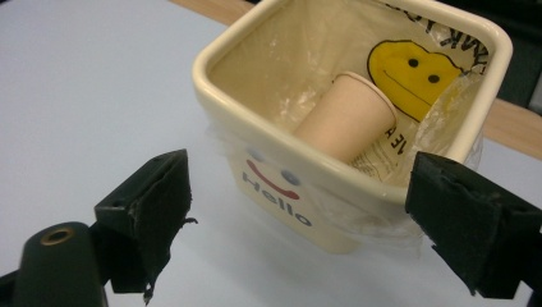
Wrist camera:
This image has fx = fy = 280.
Is the cream square bin @ (281, 192) more remote from the camera than the tan paper cup @ (348, 118)? Answer: no
What's the as-the-crow-flies distance from the cream square bin @ (281, 192) to the yellow smiley @ (409, 70), in cm? Number only. Answer: 15.1
What's the range from the camera to the yellow smiley @ (409, 70), in cm? Number only. Answer: 23.5
